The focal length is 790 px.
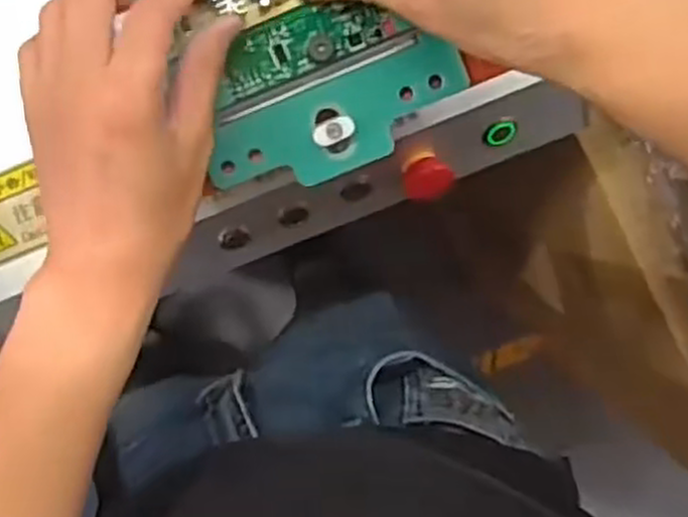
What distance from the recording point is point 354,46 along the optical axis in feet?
1.27

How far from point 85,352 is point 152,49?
0.424 ft

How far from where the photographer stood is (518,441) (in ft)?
1.85

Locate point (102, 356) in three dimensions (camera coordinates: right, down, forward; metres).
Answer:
(-0.102, 0.042, 0.330)

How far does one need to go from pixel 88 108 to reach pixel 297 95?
0.375ft

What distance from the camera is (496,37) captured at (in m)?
0.32

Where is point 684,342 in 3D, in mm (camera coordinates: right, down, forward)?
(225, 52, 629)

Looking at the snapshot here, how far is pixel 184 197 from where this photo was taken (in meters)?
0.34

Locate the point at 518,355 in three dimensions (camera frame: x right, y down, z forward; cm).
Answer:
(28.0, 15.6, 149.0)

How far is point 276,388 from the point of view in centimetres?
62.5

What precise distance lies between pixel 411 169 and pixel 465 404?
0.18 meters

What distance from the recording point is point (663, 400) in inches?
27.67

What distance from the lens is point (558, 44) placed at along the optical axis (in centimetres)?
31.7

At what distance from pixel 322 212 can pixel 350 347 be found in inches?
7.41

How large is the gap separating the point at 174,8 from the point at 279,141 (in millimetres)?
92

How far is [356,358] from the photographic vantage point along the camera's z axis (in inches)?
24.71

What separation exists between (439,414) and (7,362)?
1.045 feet

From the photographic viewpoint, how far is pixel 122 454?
0.65 meters
